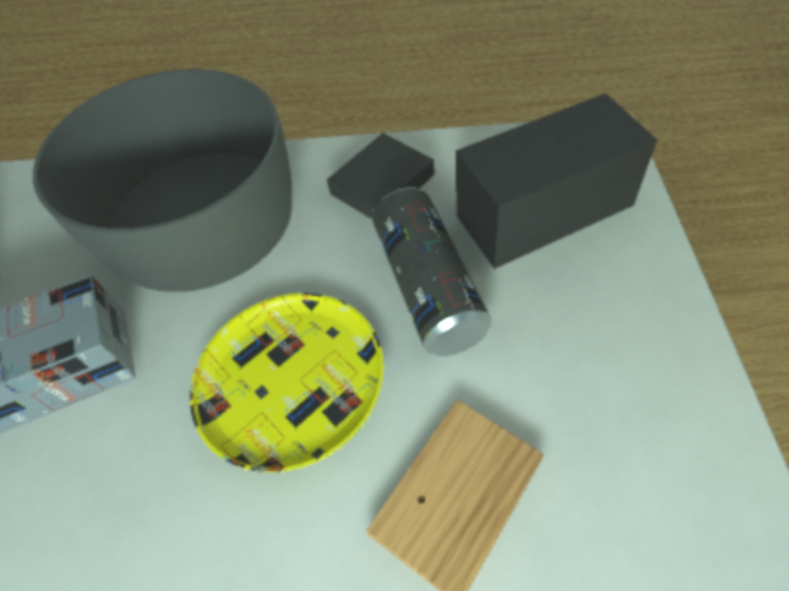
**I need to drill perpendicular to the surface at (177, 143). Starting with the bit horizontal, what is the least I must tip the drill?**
11 degrees.

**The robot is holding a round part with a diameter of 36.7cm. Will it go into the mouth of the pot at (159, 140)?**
No.

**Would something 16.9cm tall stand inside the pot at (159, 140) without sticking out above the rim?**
No.

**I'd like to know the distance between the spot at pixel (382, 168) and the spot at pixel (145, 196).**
22.1cm.

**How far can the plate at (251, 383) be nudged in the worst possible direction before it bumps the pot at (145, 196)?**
3.9cm.

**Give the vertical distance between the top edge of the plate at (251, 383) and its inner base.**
0.9cm.

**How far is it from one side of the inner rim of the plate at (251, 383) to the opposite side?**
13.3cm.

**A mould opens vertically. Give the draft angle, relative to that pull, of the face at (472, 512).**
90 degrees.

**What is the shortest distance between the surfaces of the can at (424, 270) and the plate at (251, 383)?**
2.9cm.

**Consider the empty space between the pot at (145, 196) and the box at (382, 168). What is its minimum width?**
3.0cm.

